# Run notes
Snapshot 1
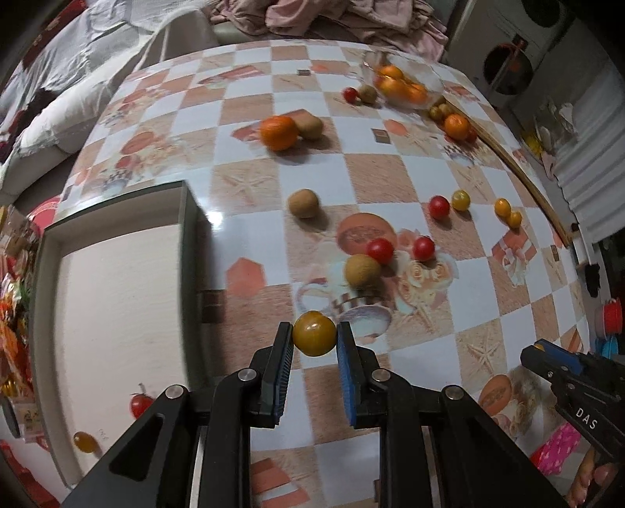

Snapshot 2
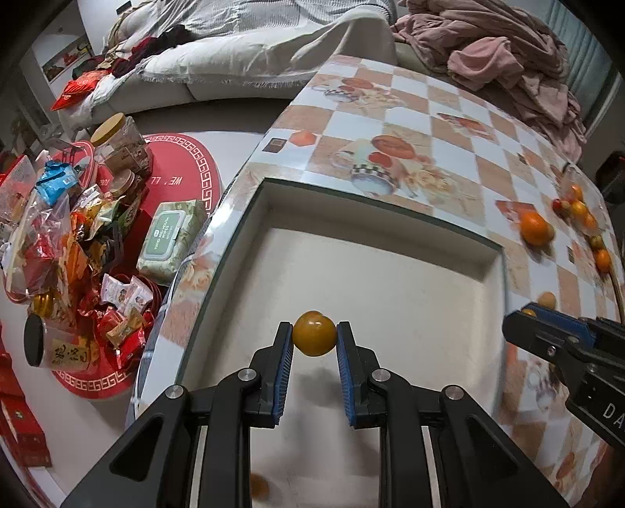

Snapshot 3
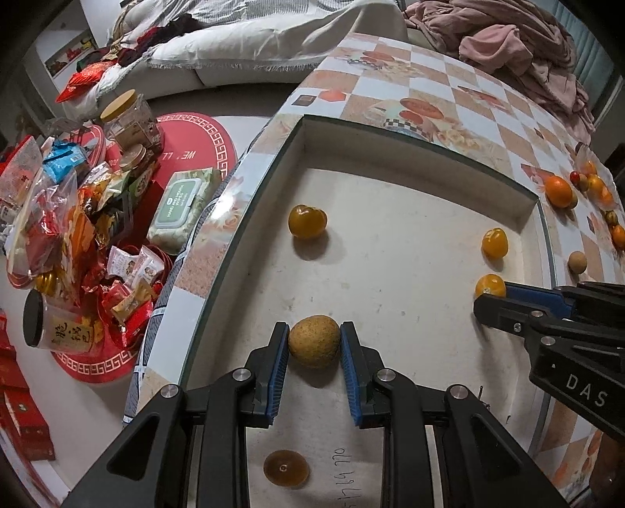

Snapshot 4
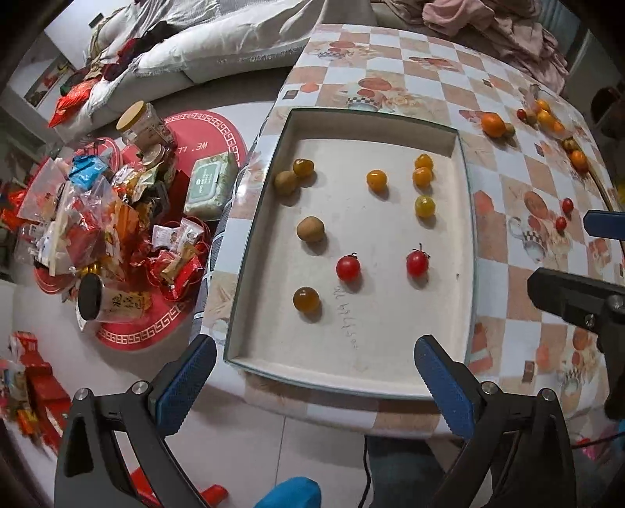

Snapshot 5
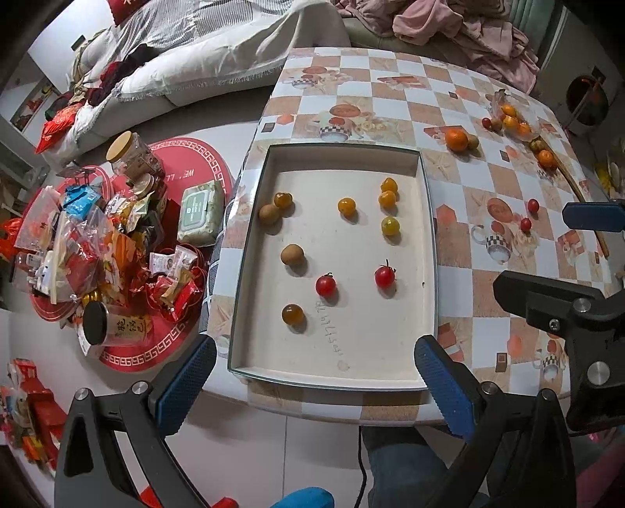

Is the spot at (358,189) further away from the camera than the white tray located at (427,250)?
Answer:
yes
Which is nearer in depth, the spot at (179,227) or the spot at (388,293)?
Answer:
the spot at (388,293)
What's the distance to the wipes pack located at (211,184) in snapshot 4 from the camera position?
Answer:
43.9 cm from the camera.
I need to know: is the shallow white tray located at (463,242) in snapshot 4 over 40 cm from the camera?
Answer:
no
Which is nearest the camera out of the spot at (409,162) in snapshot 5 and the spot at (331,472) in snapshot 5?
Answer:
The spot at (409,162) in snapshot 5 is in front.
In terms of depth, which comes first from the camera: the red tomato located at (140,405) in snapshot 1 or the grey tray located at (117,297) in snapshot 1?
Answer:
The red tomato is nearer the lens.
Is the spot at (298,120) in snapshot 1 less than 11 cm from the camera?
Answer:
no
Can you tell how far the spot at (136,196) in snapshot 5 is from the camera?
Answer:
The camera is 53.4 cm from the spot at (136,196) in snapshot 5.
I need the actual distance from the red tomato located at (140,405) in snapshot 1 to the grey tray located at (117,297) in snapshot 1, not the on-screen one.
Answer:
9.5 cm or so.
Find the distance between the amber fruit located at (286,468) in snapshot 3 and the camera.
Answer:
Close to 8.7 cm.
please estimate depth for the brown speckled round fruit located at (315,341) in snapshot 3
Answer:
Roughly 10.7 cm.
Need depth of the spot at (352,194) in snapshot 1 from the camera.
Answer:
Close to 21.1 cm.
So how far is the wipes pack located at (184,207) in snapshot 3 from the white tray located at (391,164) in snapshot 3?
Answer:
roughly 30.9 cm
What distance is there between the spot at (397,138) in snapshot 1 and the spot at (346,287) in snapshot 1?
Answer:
They're about 19.3 cm apart.
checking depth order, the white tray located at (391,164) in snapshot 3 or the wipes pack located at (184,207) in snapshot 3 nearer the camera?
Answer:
The closer one is the white tray.
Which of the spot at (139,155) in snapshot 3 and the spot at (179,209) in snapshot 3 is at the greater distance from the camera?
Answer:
It's the spot at (139,155) in snapshot 3.
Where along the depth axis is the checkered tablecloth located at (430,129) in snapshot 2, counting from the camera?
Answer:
That's 26.3 cm.
